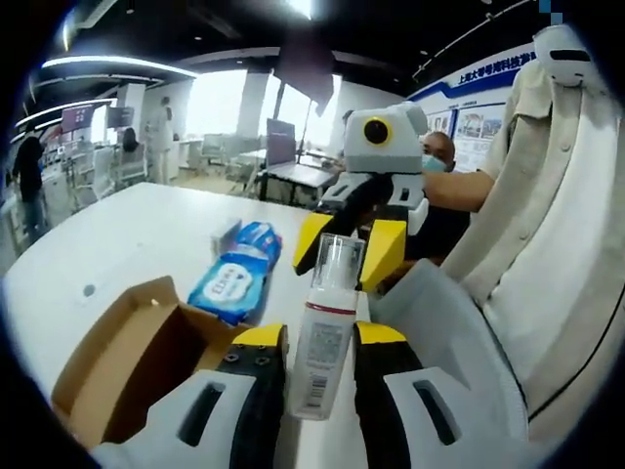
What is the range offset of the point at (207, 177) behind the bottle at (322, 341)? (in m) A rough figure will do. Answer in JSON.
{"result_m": 3.6}
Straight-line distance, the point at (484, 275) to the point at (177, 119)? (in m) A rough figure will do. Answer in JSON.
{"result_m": 6.0}
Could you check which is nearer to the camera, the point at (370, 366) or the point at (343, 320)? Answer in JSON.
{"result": "point at (370, 366)"}
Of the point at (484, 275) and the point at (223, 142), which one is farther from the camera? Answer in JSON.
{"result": "point at (223, 142)"}
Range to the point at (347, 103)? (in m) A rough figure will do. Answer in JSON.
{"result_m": 3.8}
